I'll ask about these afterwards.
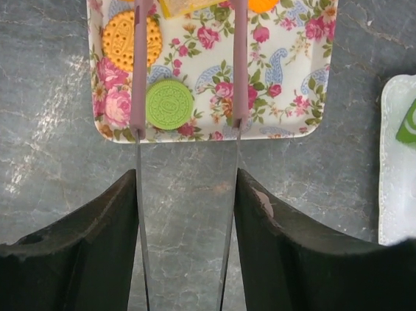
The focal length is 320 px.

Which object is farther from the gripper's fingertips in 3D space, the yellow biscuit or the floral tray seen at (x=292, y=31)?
the floral tray

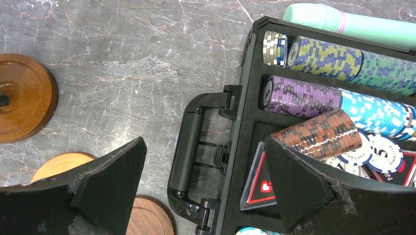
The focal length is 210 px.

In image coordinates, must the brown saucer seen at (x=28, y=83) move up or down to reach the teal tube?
up

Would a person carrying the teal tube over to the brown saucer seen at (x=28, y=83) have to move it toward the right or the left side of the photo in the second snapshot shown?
left

